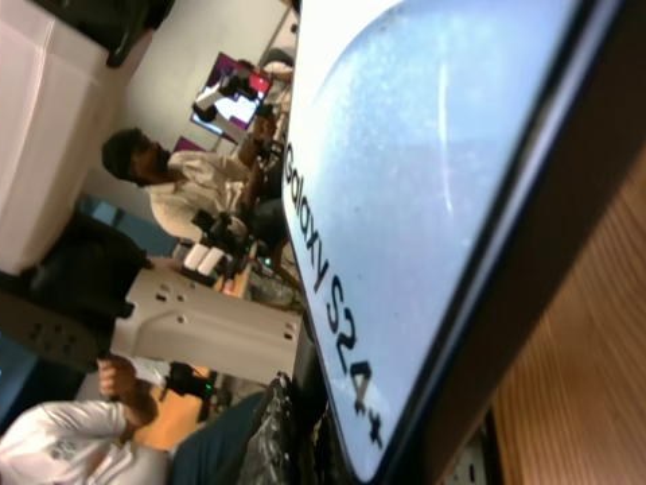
viewer distance to the spot at (578, 442)	355 mm
which nearer the spot at (236, 260) vs the spot at (638, 418)	The spot at (638, 418)
the spot at (587, 333) depth (from camera)	388 mm
